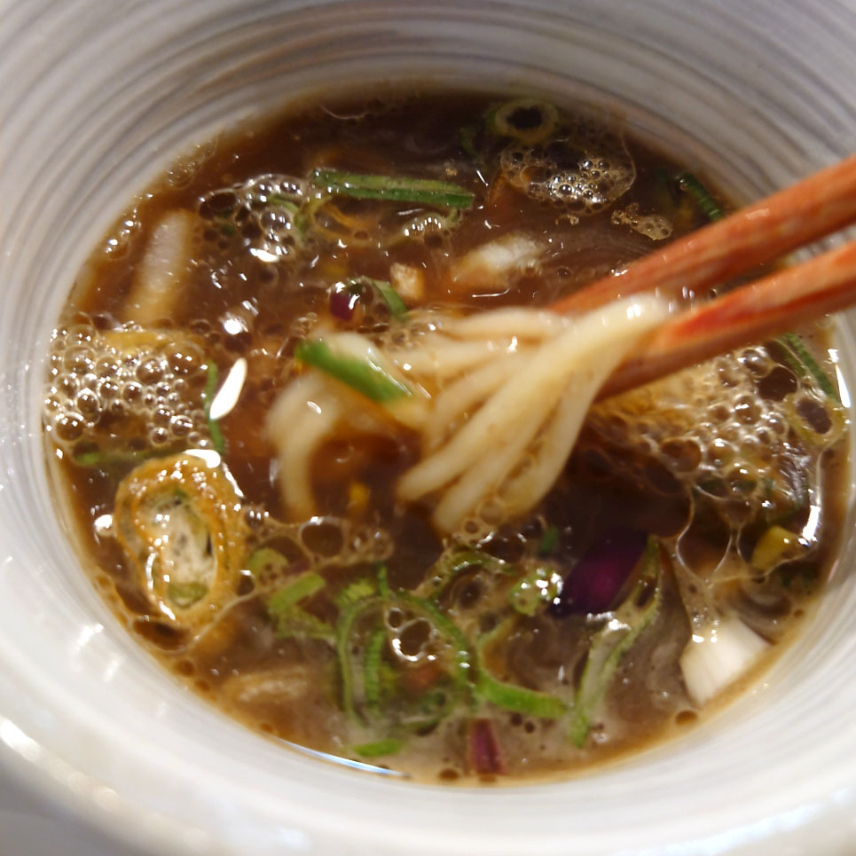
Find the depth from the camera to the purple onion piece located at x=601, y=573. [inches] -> ~6.2 inches
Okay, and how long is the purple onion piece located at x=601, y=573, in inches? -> ~0.5 inches
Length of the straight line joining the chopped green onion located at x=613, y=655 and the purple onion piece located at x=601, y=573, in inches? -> ~0.4 inches
